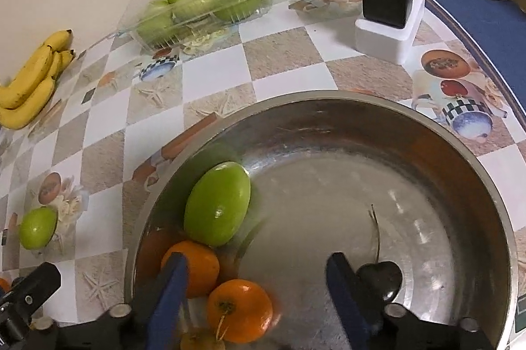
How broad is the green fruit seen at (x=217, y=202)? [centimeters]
3.6

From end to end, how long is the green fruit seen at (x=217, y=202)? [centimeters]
5.4

